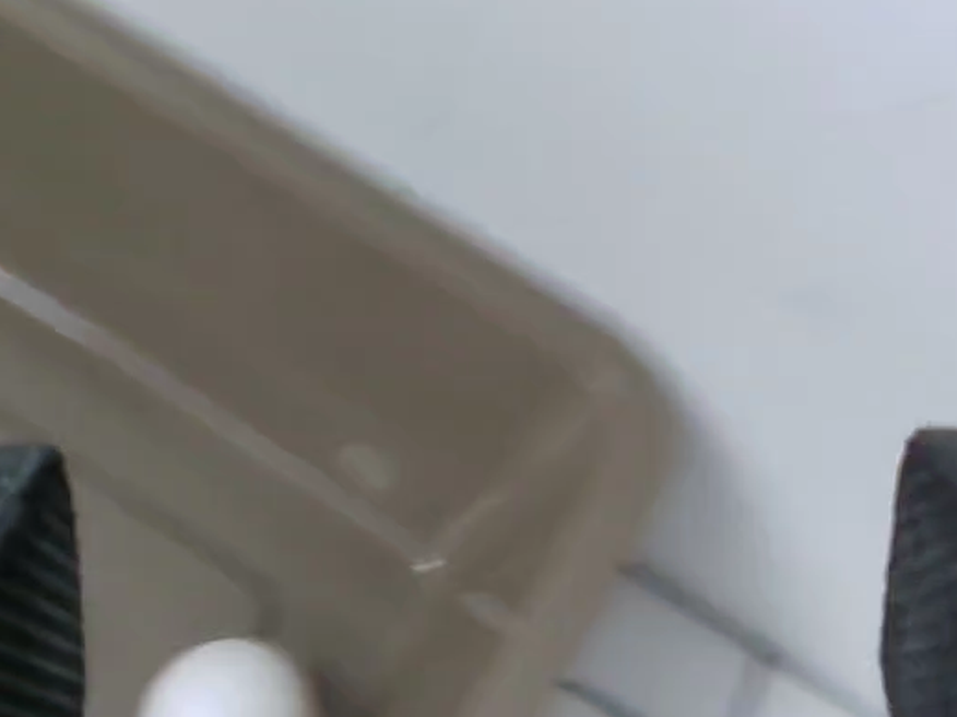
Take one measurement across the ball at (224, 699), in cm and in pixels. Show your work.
Actual size ≈ 3.9 cm
Endpoints: (142, 699), (314, 699)
Size in the image = 314 − 142 = 172 px
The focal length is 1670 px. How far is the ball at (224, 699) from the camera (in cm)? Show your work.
Distance = focal length × actual size ÷ size in the image = 1670 × 3.9 ÷ 172 = 37.9 cm
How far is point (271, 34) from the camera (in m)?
0.395
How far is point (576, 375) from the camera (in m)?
0.393
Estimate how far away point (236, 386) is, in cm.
45.6
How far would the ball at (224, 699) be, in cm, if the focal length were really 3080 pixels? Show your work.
Distance = focal length × actual size ÷ size in the image = 3080 × 3.9 ÷ 172 = 69.8 cm
